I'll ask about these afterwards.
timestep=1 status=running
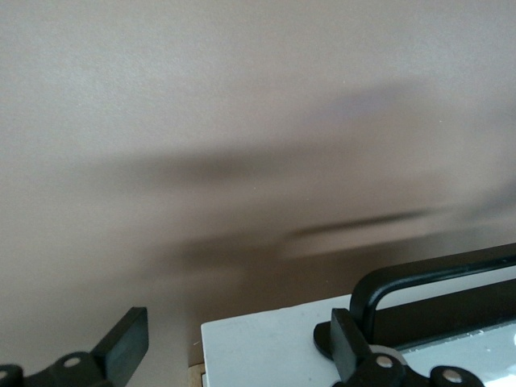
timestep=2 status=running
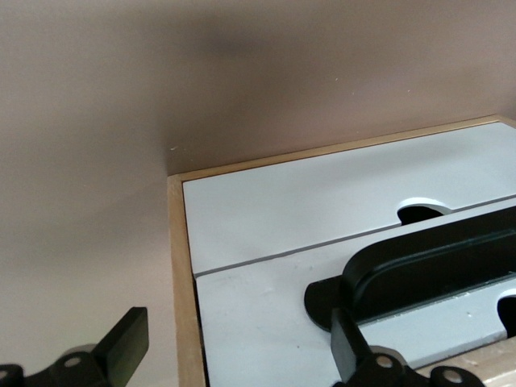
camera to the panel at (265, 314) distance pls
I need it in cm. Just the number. 17.5
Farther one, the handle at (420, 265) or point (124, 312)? point (124, 312)
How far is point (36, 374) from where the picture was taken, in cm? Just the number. 10.6
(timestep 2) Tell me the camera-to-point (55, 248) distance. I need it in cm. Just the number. 27.6
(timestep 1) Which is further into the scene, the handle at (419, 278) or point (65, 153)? point (65, 153)
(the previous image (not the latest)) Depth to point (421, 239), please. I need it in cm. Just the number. 35.0
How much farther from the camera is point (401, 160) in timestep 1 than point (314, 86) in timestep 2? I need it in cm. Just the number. 6.1
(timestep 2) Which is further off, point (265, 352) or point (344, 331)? point (265, 352)
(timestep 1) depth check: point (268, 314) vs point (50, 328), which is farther point (50, 328)
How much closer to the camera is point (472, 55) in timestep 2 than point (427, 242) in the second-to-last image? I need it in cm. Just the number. 7.6
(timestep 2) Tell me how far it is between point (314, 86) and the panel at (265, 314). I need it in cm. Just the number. 18.1
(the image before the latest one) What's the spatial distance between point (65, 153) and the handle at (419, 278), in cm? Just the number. 25.3
